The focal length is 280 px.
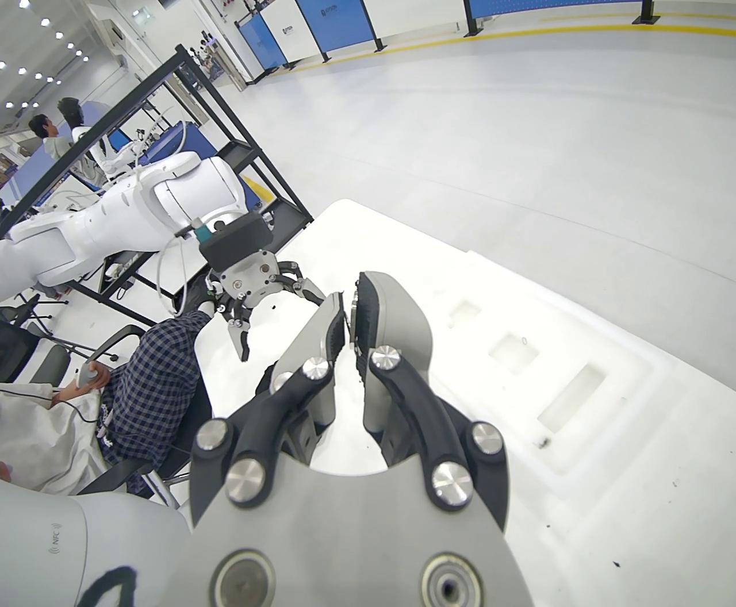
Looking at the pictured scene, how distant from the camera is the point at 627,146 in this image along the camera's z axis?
1.153 metres

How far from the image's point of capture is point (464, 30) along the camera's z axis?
2.552m

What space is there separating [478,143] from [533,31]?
1.479m

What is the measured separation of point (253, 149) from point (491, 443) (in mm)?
1100

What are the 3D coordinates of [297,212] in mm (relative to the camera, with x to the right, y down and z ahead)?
(-286, -365, 1270)

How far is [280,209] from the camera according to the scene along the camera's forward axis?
1380 mm

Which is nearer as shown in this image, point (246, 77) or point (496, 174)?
point (496, 174)

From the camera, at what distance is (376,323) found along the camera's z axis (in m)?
0.100

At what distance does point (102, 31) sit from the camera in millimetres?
3982

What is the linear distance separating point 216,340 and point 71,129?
120.20 inches

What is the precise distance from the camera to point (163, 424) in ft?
2.345

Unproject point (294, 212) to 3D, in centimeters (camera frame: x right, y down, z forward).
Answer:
(-30.5, -36.6, 128.2)

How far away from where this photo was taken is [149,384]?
68.1cm

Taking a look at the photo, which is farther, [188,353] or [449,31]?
[449,31]

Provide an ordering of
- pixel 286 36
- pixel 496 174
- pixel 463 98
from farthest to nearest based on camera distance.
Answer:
1. pixel 286 36
2. pixel 463 98
3. pixel 496 174

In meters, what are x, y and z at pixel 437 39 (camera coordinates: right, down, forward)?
(0.843, -2.682, 2.755)

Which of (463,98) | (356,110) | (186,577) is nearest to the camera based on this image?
(186,577)

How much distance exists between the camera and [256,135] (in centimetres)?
358.6

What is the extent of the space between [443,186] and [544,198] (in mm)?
520

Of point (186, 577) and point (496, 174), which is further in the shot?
point (496, 174)

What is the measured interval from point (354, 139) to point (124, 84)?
205.93 inches

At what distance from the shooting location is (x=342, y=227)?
2.418 ft

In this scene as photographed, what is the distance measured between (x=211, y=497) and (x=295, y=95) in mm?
4767
